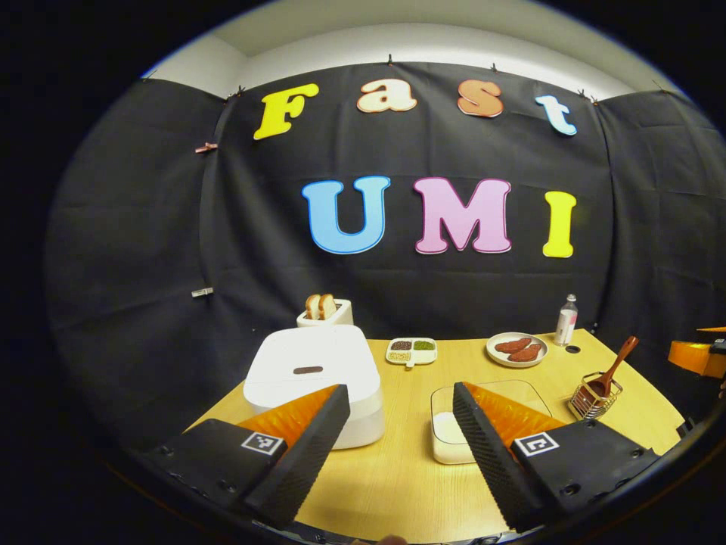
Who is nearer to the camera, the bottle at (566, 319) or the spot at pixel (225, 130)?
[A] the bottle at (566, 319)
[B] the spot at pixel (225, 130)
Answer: [A] the bottle at (566, 319)
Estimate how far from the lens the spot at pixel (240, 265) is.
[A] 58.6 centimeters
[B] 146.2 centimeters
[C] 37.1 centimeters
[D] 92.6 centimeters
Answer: [D] 92.6 centimeters
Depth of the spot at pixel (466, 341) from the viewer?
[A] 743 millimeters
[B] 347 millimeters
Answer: [A] 743 millimeters
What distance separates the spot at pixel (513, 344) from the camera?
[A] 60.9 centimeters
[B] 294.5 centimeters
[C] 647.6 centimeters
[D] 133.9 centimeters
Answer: [A] 60.9 centimeters
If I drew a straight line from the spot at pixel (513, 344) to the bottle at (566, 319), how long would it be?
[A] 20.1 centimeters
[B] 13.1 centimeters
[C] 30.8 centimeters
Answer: [A] 20.1 centimeters
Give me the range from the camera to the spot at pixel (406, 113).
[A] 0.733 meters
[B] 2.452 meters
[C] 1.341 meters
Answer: [A] 0.733 meters
